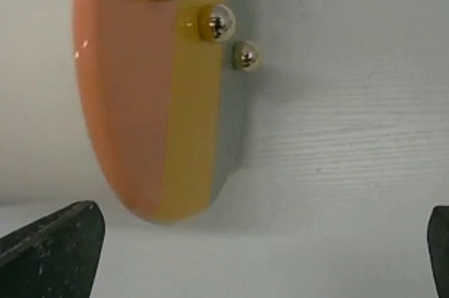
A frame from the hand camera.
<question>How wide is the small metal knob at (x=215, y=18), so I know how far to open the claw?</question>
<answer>Best guess: 2.2 centimetres.</answer>
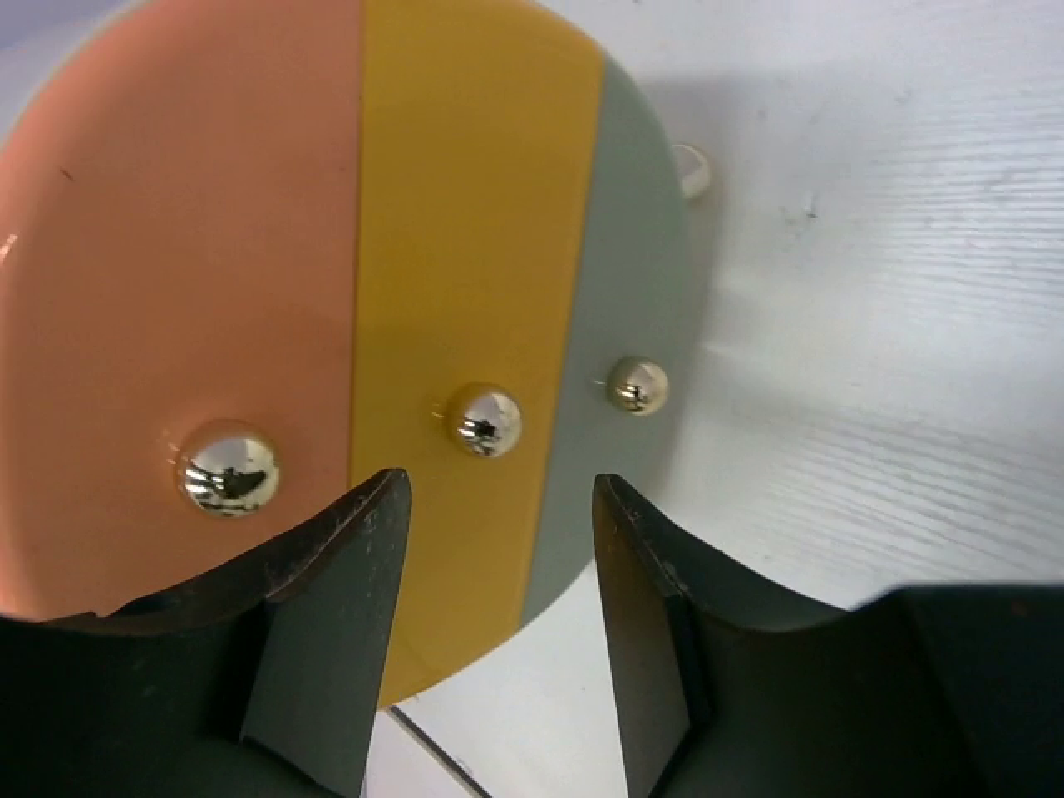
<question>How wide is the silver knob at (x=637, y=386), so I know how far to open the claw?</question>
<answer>Best guess: 2.4 centimetres.</answer>
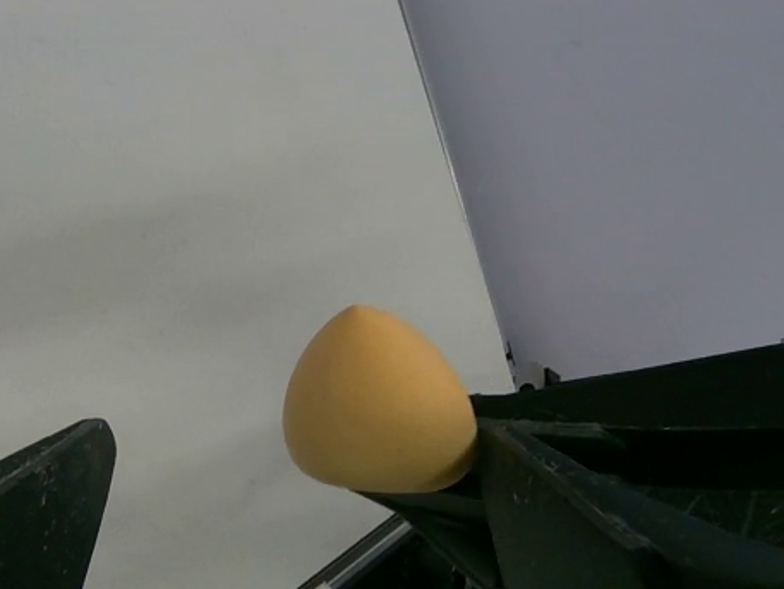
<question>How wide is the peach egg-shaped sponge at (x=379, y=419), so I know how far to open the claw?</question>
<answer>Best guess: 3.7 centimetres.</answer>
